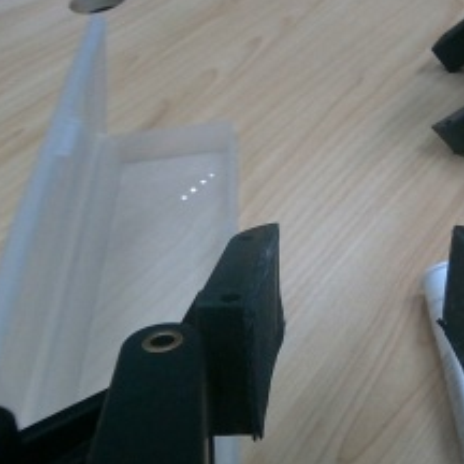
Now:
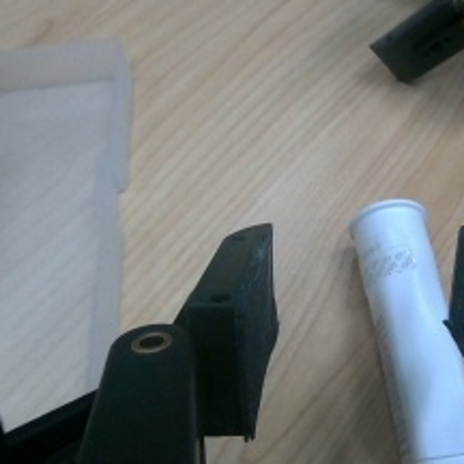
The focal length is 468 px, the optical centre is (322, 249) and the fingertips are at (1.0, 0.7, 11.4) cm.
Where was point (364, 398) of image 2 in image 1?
[433, 416]
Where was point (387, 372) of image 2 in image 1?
[452, 396]
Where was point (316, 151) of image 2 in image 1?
[389, 213]
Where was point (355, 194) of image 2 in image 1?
[422, 250]
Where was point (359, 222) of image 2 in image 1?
[430, 275]
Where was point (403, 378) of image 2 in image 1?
out of view
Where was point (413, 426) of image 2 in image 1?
out of view
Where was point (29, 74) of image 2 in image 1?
[155, 146]
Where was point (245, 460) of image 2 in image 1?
[342, 460]
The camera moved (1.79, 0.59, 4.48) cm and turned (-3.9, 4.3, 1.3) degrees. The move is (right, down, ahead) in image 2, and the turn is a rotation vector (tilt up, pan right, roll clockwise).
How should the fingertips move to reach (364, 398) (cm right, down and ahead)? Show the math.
Match in image 1: (433, 416)
Lens distortion: small
Without the rotation = (433, 416) rotated by (3.9, -4.3, -1.3) degrees = (398, 377)
Parallax in x = 398 - 364 = 34 px
Pixels from centre = 398 - 322 = 76 px
Depth = (focal length · move right - pixels from centre · move ahead) / parallax = (468 · 1.79 - 76 · 4.48) / 34 = (837.72 - 340.48) / 34 = 497.24 / 34 = 14.6 cm
Right of the camera = (x - centre x) · depth / focal length = (364 - 322) · 14.6 / 468 = 1.3 cm
Down from the camera = (y - centre y) · depth / focal length = (398 - 249) · 14.6 / 468 = 4.6 cm
From the fingertips = (right, down, depth) - fingertips = (1.3, 4.6, 14.6) - (1.0, 0.7, 11.4) = (0.3, 3.9, 3.2) cm
If I closed now, would that point be between the fingertips? no
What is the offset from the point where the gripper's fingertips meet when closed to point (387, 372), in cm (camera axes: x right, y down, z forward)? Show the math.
Match in image 1: (452, 396)
Lens distortion: small
Without the rotation = (452, 396) rotated by (3.9, -4.3, -1.3) degrees = (416, 357)
Parallax in x = 416 - 387 = 29 px
Pixels from centre = 416 - 322 = 94 px
Depth = (focal length · move right - pixels from centre · move ahead) / parallax = (468 · 1.79 - 94 · 4.48) / 29 = (837.72 - 421.12) / 29 = 416.6 / 29 = 14.4 cm
Right of the camera = (x - centre x) · depth / focal length = (387 - 322) · 14.4 / 468 = 2.0 cm
Down from the camera = (y - centre y) · depth / focal length = (372 - 249) · 14.4 / 468 = 3.8 cm
From the fingertips = (right, down, depth) - fingertips = (2.0, 3.8, 14.4) - (1.0, 0.7, 11.4) = (1.0, 3.1, 3.0) cm
If I closed now, would that point be between the fingertips? no
